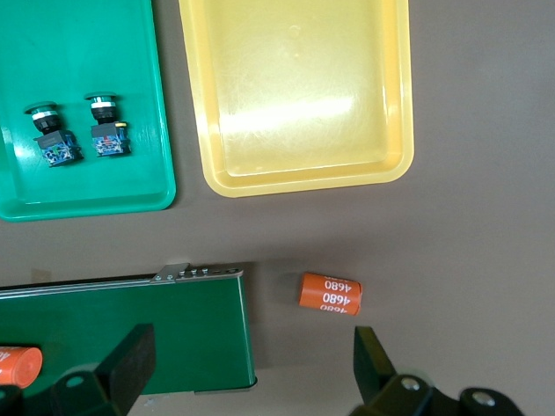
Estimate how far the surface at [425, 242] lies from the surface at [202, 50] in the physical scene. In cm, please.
38.3 centimeters
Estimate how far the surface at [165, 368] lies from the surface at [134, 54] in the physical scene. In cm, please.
40.5 centimeters
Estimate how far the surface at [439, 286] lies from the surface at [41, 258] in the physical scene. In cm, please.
56.8 centimeters
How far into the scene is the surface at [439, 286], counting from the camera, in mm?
473 millimeters
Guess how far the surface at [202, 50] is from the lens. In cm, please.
41.8 centimeters
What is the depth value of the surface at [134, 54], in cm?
43.5 centimeters
